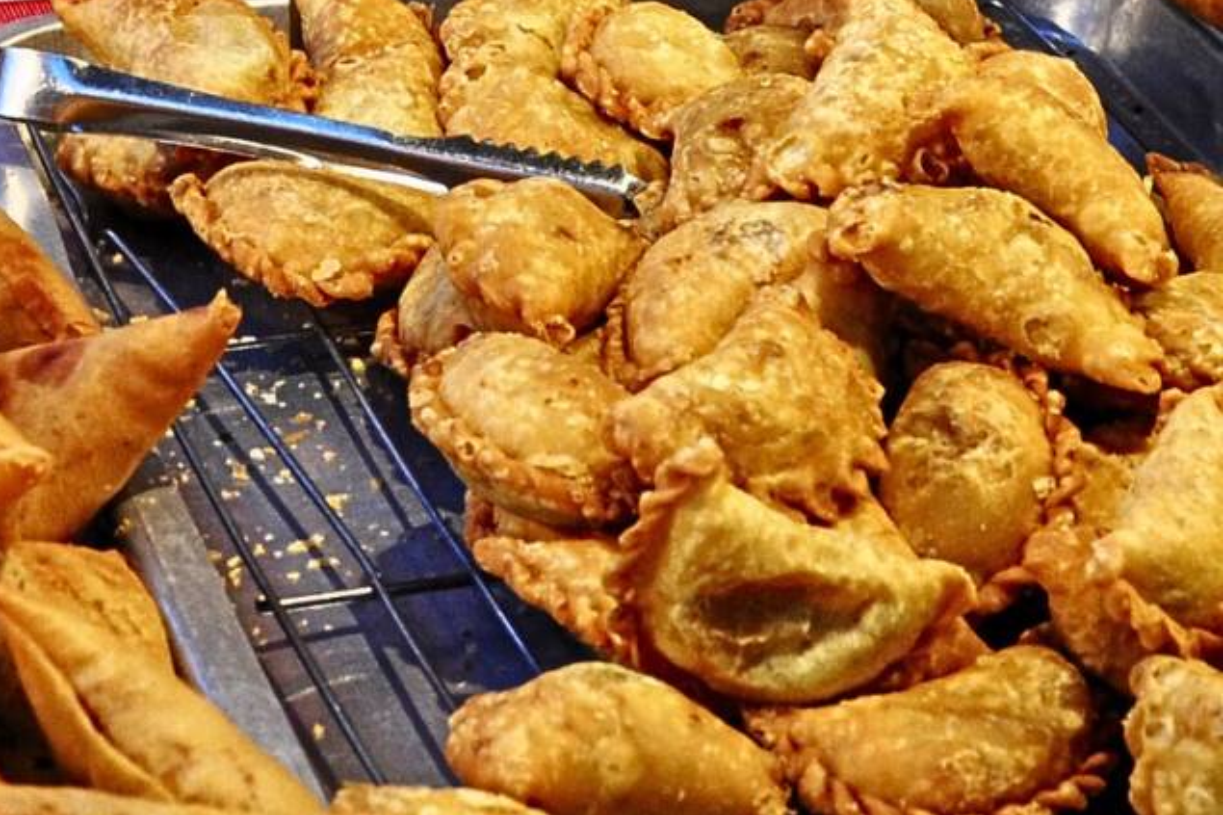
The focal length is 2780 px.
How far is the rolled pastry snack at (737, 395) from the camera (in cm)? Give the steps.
Opposite edges: (615, 419), (885, 419)
True size ~ 6.6 cm
Size in pixels = 885 - 615 = 270 px
Depth = focal length * true size / size in pixels = 2780 * 6.6 / 270 = 68.0 cm
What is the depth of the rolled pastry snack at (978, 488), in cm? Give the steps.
Opposite edges: (979, 362), (979, 588)
True size ~ 5.7 cm
Size in pixels = 588 - 362 = 226 px
Depth = focal length * true size / size in pixels = 2780 * 5.7 / 226 = 70.1 cm
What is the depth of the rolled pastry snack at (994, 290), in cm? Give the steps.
Opposite edges: (836, 200), (1165, 366)
True size ~ 9.5 cm
Size in pixels = sqrt((1165 - 836)**2 + (366 - 200)**2) = 369 px
Depth = focal length * true size / size in pixels = 2780 * 9.5 / 369 = 71.6 cm
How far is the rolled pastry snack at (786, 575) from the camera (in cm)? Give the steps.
Opposite edges: (640, 499), (945, 622)
True size ~ 7.7 cm
Size in pixels = sqrt((945 - 640)**2 + (622 - 499)**2) = 329 px
Depth = focal length * true size / size in pixels = 2780 * 7.7 / 329 = 65.1 cm
